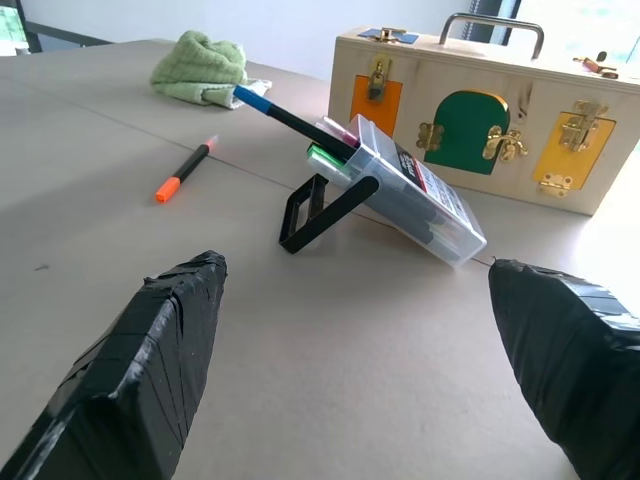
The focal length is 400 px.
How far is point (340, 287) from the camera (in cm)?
29.0
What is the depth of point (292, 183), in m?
0.41
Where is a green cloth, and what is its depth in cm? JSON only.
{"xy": [201, 72], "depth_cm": 54.0}
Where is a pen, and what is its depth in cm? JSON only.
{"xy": [336, 147], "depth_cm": 27.1}
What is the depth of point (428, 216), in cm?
28.5
